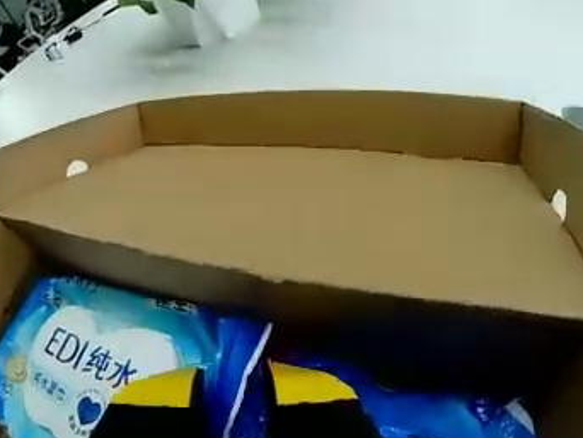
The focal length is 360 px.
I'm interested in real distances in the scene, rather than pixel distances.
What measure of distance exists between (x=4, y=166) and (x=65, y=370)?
0.133 m

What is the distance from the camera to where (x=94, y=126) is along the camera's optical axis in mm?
237

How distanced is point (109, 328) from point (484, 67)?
1.181 feet

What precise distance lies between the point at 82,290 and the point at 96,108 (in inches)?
14.03

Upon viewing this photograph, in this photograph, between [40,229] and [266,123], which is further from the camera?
[266,123]

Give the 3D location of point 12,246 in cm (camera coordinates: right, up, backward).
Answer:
(-17.1, -1.9, -17.4)

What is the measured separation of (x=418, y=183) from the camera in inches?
6.60

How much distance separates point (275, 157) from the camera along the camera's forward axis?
0.723ft

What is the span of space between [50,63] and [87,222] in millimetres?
945

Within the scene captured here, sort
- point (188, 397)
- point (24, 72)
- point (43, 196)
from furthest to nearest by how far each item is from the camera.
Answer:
1. point (24, 72)
2. point (43, 196)
3. point (188, 397)

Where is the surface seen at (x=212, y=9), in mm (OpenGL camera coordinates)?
(-94, 275, -405)

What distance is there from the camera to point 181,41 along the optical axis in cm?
46.5

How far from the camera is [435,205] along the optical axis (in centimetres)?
14.1

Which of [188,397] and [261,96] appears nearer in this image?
[188,397]

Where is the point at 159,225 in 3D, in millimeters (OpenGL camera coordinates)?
(-52, -3, -137)

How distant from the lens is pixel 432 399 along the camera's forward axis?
0.345 ft

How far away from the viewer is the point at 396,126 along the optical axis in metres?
0.212

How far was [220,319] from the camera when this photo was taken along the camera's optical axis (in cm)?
13.5

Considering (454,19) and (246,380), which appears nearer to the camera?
(246,380)

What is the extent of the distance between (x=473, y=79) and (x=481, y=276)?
0.255 metres

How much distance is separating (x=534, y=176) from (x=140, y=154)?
0.270 metres

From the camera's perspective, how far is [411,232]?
12.1cm

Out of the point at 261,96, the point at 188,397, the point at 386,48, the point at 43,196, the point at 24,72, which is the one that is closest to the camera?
the point at 188,397
